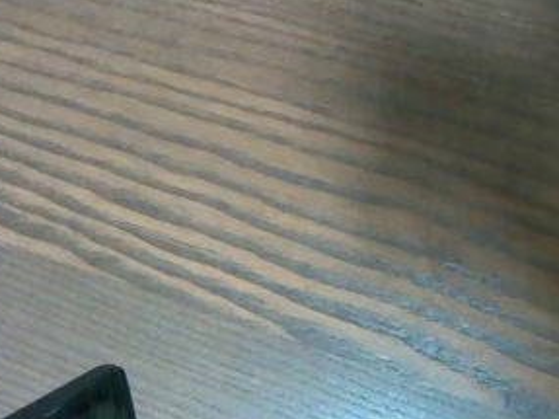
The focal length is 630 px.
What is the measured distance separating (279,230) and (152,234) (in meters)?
0.048

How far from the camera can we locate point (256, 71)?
243mm

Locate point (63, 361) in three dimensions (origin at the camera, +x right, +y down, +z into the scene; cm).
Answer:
(-7.6, 5.4, 25.1)

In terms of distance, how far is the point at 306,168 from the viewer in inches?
9.18

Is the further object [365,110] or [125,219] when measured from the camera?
[125,219]

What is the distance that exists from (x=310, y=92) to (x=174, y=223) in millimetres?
69

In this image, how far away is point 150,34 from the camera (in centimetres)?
25.7

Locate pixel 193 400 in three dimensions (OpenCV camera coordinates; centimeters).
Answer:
(-2.8, 6.7, 23.6)

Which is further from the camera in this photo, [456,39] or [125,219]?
[125,219]

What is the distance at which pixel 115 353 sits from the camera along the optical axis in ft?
0.807

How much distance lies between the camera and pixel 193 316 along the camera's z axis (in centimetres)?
23.9

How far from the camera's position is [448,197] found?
21.7cm

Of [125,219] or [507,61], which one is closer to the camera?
[507,61]

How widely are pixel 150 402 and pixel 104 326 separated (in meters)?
0.032

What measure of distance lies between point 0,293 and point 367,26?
0.169 metres

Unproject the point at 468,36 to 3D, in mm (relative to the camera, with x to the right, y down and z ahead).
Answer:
(69, -64, 221)

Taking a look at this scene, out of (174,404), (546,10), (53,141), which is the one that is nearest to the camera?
(546,10)

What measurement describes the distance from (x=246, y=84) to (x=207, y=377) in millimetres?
107

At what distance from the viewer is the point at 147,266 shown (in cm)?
24.6

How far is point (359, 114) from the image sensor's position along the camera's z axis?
23.0 cm

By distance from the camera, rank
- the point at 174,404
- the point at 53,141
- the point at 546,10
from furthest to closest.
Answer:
the point at 53,141 > the point at 174,404 > the point at 546,10

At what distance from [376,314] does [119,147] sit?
4.56 inches

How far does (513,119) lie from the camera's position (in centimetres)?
21.3
